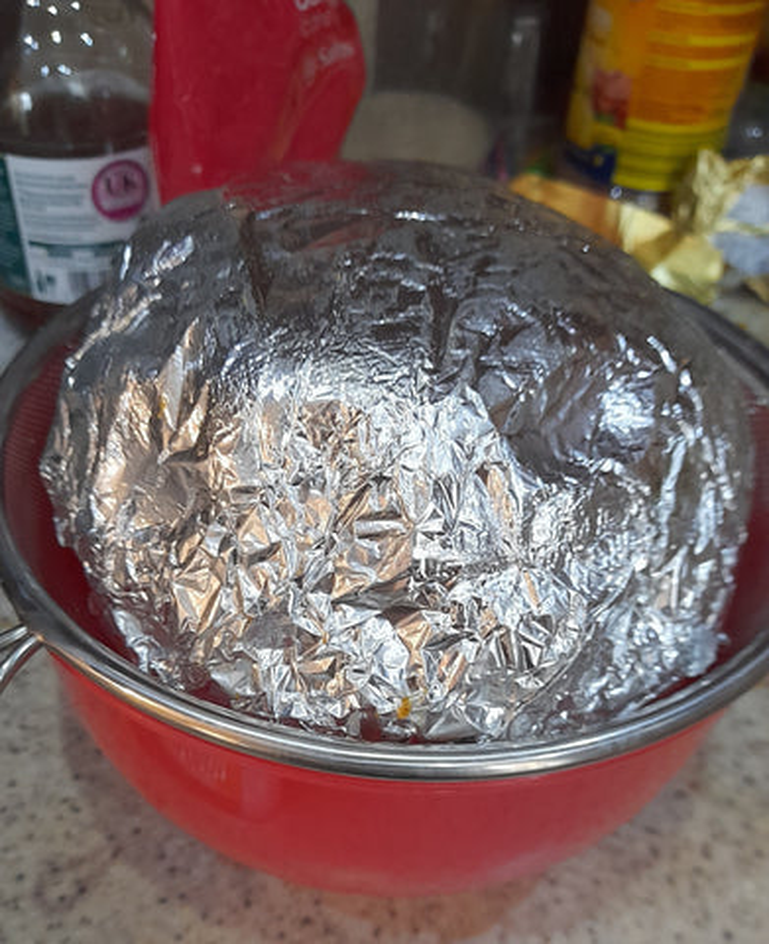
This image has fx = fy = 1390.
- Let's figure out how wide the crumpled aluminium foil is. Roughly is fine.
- 19 centimetres
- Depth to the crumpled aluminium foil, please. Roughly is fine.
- 36 centimetres
